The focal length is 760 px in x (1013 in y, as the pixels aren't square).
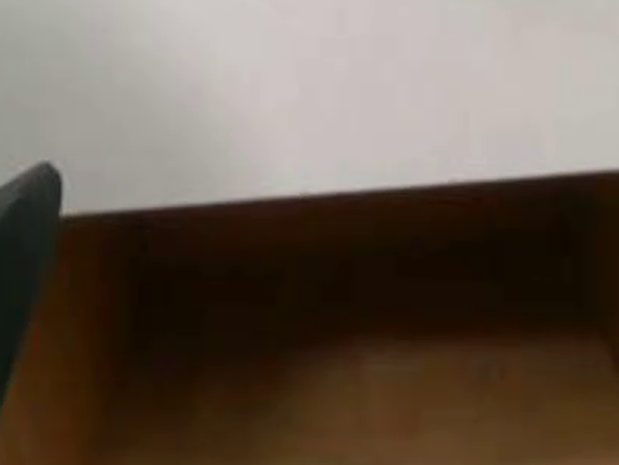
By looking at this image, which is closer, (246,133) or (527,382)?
(246,133)

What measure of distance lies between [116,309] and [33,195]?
47.2 cm

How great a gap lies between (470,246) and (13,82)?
16.96 inches

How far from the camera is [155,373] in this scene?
1.854 ft

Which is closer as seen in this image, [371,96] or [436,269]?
[371,96]

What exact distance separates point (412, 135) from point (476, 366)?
0.925 feet

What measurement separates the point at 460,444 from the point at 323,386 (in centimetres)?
10.1

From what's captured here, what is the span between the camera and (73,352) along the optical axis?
1.591 ft

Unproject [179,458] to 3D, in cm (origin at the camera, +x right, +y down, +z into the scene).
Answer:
(-8.6, 11.2, 50.9)

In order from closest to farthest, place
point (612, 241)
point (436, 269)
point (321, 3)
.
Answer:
point (321, 3) < point (612, 241) < point (436, 269)

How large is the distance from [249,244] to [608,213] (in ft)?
0.957

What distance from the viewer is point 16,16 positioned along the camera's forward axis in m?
0.278

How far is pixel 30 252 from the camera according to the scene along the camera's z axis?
0.359 ft

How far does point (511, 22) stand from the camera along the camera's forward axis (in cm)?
27.5

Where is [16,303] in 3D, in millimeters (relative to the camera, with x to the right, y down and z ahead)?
(-41, 7, 105)

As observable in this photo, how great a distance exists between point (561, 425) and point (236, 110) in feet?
1.029

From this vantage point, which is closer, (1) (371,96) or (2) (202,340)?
(1) (371,96)

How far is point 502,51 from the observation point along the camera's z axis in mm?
279

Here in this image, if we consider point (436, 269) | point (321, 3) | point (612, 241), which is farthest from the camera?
point (436, 269)

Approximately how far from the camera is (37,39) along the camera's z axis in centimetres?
28.1

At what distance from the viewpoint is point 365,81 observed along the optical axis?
0.285m

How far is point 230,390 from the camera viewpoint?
547mm

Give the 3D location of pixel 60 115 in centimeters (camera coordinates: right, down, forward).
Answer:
(-9.8, -3.5, 29.4)
